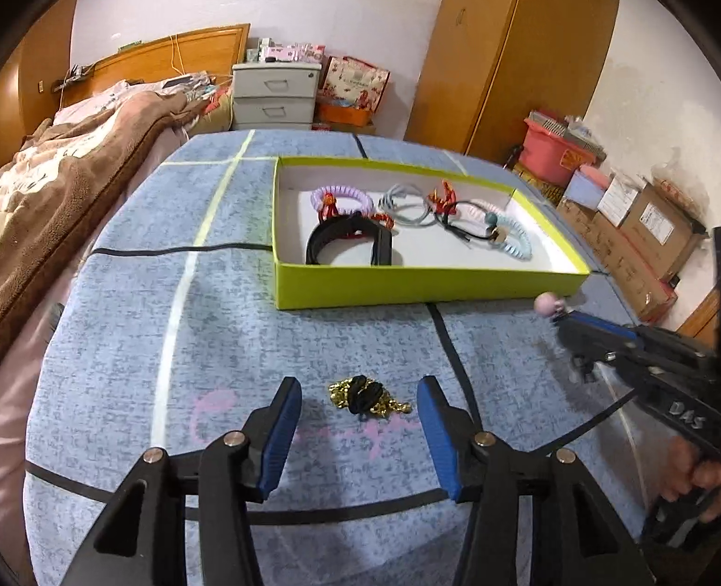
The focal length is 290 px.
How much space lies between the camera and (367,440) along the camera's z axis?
117 millimetres

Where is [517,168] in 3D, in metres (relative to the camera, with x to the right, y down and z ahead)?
(0.656, -0.529, 0.993)

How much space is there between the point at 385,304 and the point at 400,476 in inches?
3.90

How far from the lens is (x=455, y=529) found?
0.289 ft

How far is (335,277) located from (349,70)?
5.289ft

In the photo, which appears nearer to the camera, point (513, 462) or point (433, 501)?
point (513, 462)

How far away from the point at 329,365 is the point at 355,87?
5.371 ft

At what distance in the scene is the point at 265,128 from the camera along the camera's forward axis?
113.7 centimetres

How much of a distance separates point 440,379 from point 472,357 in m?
0.028

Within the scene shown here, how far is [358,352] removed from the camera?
5.85 inches

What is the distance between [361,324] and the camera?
0.526 feet

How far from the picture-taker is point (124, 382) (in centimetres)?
10.3

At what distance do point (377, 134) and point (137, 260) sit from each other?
184.1cm

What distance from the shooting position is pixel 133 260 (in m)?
0.154

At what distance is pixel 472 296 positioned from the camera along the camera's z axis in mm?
185

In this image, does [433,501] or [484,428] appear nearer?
[433,501]

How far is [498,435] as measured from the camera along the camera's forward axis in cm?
12.6

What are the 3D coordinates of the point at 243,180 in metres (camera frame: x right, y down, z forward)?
(-0.114, -0.112, 0.250)

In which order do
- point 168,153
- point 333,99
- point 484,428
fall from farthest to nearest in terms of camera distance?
1. point 333,99
2. point 168,153
3. point 484,428

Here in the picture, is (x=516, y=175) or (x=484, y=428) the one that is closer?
(x=484, y=428)

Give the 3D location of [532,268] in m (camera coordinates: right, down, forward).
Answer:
(0.166, -0.026, 0.242)

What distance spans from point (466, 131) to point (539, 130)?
1.005 feet

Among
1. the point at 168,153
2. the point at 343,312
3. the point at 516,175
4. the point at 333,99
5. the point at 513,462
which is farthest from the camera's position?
the point at 333,99
